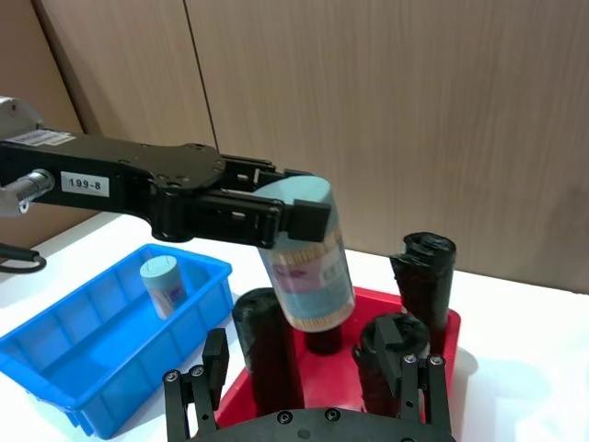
A gripper closing on the pale blue lid at (160, 272) needs an opening of about 5 centimeters.
